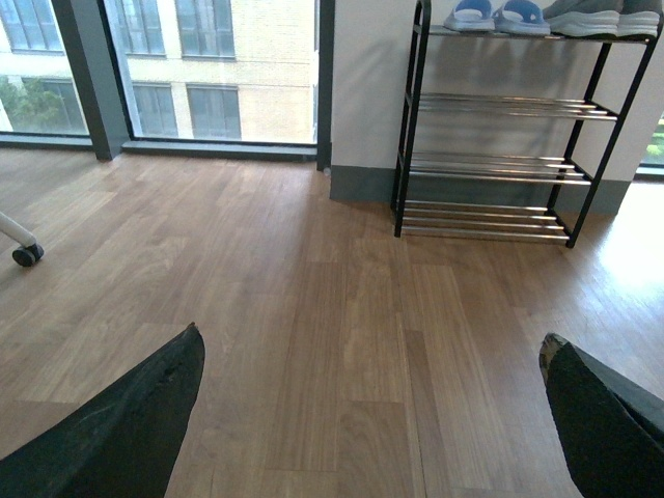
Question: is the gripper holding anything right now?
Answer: No, there's nothing between the two black fingers.

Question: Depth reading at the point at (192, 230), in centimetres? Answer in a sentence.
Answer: The distance between the lens and the point at (192, 230) is 117.7 centimetres.

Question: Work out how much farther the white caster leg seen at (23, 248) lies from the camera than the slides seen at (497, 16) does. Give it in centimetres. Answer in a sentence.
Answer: The offset in depth of the white caster leg seen at (23, 248) relative to the slides seen at (497, 16) is 14.4 centimetres.

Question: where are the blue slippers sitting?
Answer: on the rack's top shelf, next to grey shoes

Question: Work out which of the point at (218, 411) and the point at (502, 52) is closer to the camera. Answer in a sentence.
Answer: Between the point at (218, 411) and the point at (502, 52), the one more in the foreground is the point at (218, 411).

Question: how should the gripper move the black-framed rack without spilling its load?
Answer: Take the footwear off first, then grip the frame and keep it upright.

